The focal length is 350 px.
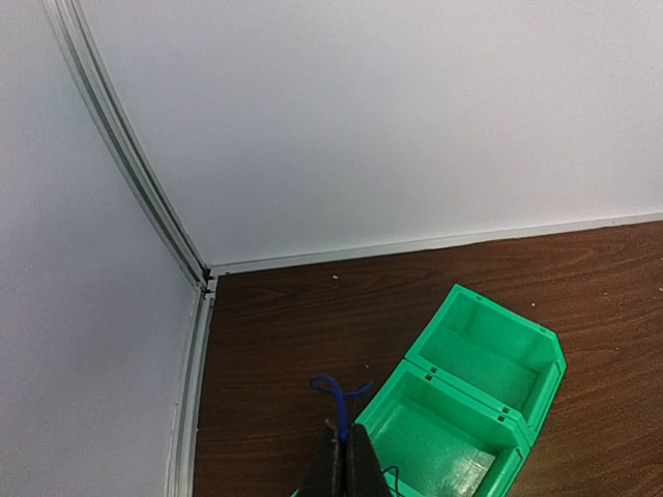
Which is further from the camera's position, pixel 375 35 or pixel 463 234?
pixel 463 234

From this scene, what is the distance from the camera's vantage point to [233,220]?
1.754 feet

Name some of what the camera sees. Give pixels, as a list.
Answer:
- single blue cable (338, 393)

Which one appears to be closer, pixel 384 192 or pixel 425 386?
pixel 425 386

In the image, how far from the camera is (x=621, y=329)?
1.341ft

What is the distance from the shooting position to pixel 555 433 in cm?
34.0

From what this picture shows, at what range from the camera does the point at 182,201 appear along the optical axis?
49.8cm

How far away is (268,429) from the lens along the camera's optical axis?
399 mm

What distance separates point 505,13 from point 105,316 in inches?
23.51

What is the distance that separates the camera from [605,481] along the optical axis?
11.06 inches

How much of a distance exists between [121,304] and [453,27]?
528mm

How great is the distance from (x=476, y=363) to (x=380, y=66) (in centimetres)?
39.3

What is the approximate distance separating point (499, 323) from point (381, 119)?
0.297 meters

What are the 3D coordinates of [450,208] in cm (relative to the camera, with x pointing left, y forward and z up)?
(-17.8, 54.2, 8.1)

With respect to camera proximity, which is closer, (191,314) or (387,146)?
(387,146)

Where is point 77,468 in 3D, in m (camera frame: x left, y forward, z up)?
(0.260, 0.233, -0.207)

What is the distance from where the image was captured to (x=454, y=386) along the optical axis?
332mm

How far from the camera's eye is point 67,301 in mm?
285
